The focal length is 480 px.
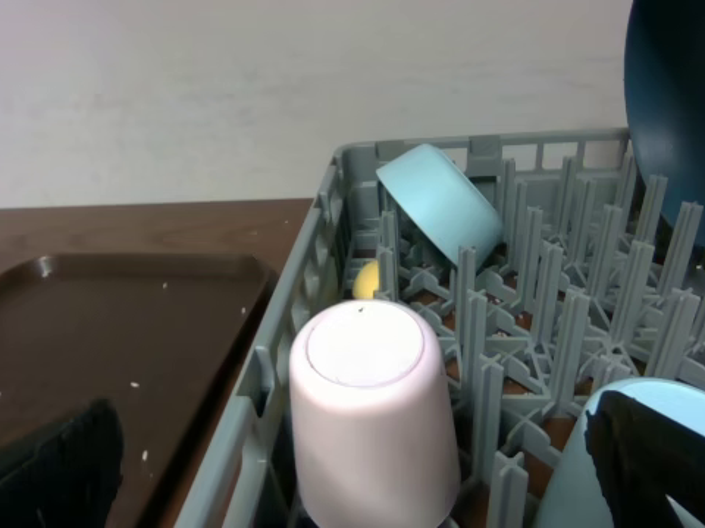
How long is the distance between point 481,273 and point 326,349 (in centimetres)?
26.7

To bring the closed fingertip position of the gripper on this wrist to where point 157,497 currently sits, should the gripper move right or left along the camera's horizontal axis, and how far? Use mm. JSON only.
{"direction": "left", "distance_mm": 110}

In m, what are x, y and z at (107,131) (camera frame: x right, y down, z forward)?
(-0.322, -0.175, 0.620)

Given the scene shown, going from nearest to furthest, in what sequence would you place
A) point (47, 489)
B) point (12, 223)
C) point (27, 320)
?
point (47, 489) < point (27, 320) < point (12, 223)

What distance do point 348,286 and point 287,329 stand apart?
6.53 inches

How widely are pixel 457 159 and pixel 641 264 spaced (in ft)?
0.784

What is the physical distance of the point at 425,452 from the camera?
0.167 m

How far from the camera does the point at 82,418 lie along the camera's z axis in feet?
0.270

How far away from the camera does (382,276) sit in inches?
14.16

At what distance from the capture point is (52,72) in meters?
0.590

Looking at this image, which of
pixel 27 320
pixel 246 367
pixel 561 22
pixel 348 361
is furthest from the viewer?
pixel 561 22

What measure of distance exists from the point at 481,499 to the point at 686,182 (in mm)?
297

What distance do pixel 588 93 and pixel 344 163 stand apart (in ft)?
0.940

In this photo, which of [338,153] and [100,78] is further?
[100,78]

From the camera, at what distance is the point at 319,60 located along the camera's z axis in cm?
54.3

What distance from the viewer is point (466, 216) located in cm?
34.8

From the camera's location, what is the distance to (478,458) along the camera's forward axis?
0.249 m

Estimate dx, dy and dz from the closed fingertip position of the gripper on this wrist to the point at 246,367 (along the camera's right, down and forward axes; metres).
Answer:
(-0.047, 0.012, 0.120)

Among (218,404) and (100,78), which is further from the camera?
(100,78)

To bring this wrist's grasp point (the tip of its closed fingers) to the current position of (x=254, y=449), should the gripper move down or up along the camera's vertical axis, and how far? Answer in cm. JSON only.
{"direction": "down", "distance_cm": 4.6}

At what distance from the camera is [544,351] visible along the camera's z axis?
327 millimetres

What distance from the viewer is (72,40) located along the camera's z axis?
0.567m

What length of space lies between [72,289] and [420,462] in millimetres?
441

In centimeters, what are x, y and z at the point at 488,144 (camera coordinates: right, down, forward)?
(13.5, -11.9, 47.5)

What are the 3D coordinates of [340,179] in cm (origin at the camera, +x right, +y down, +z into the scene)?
(-1.2, -8.1, 45.9)

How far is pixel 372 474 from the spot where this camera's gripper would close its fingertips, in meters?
0.077

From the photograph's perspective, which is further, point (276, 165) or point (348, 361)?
point (276, 165)
